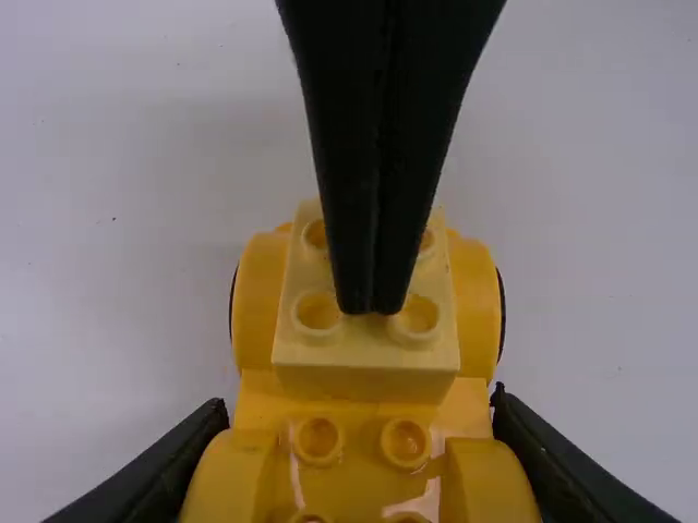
what's the in-plane offset to the pale yellow block @ (366, 351) from the tool tip's line
No need to be exact. 0 cm to the right, then 3 cm up
The yellow taxi @ (364, 422) closer than 3 cm to the fingertips? Answer yes or no. yes
